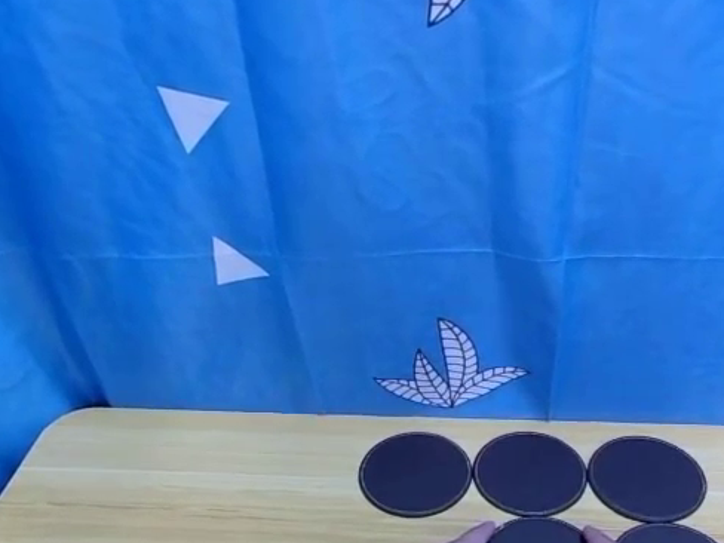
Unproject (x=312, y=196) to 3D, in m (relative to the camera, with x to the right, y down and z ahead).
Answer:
(-0.038, -0.065, 0.587)

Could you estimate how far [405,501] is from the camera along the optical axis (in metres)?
0.634

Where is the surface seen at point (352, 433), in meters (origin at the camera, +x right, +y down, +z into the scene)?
(-0.010, 0.187, 0.721)

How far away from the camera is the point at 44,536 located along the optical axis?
65.1 cm

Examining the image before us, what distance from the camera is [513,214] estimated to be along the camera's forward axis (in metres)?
0.573

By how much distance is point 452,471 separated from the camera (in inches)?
25.91

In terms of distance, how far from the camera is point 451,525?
1.975 feet

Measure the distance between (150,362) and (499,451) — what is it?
374 millimetres

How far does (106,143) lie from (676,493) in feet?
1.948

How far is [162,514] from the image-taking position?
65.4 cm

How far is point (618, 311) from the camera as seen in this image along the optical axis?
0.612m

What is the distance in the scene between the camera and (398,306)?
2.122 feet

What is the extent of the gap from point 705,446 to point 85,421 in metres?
0.653

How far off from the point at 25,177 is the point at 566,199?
44.0cm

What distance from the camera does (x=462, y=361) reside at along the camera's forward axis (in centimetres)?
68.3

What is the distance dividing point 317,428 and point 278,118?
1.173 feet

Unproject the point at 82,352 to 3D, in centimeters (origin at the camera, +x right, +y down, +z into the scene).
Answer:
(-29.2, 9.7, 76.7)
